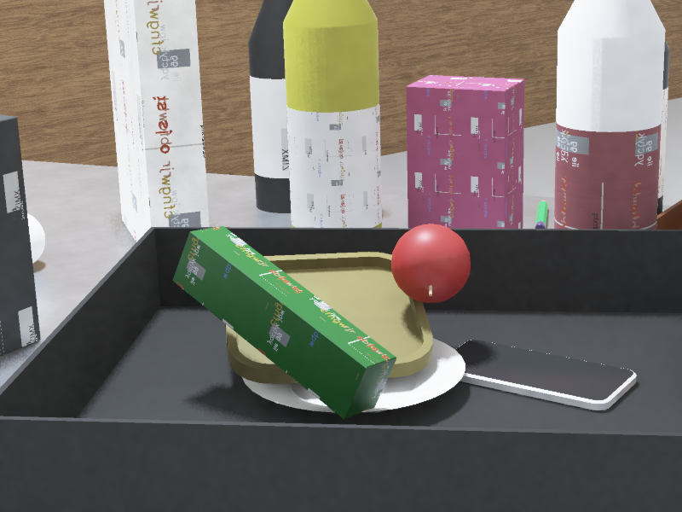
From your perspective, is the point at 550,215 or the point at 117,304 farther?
the point at 550,215

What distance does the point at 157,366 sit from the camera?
100.9 cm

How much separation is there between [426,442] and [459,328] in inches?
14.10

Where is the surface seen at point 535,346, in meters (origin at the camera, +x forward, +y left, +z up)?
(1.024, -0.154, -0.072)

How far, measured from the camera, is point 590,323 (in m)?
1.070

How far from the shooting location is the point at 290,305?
87.9 centimetres

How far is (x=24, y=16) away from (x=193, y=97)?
2.547 m

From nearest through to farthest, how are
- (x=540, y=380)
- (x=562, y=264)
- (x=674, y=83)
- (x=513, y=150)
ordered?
(x=540, y=380) < (x=562, y=264) < (x=513, y=150) < (x=674, y=83)

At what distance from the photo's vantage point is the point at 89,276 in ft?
4.079

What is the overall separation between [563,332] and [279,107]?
1.590 feet

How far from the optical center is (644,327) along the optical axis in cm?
105.9

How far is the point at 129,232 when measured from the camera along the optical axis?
1384mm

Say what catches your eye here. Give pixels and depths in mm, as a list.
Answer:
- pencil (541, 215): 1363 mm

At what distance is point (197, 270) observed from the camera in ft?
3.032

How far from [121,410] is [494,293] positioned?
345mm

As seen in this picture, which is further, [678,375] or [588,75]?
[588,75]

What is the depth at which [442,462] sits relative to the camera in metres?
0.720

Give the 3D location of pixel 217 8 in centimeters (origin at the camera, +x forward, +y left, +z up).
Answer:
(395.0, 37.7, 75.4)
